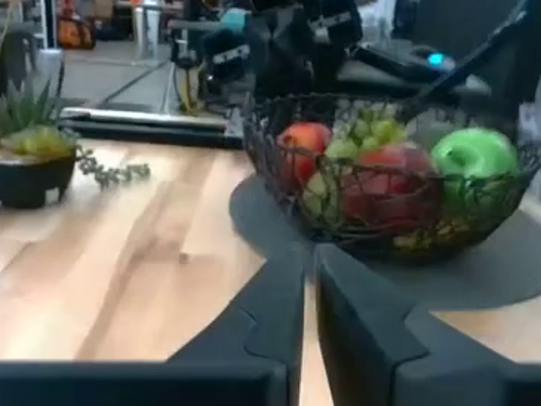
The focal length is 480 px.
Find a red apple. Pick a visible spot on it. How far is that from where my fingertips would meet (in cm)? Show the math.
Where the fingertips would meet: at (311, 264), depth: about 11.0 cm
Red apple: at (392, 194), depth: about 42.7 cm
Forward = object depth - fingertip depth = 42.7 - 11.0 = 31.7 cm
Right of the fingertips: about 10.1 cm
Down from the fingertips: about -0.6 cm
Distance = sqrt(forward^2 + right^2 + down^2) = sqrt(31.7^2 + 10.1^2 + (-0.6)^2) = 33.3 cm
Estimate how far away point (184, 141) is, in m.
0.808
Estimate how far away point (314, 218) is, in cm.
49.7
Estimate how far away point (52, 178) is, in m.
0.563
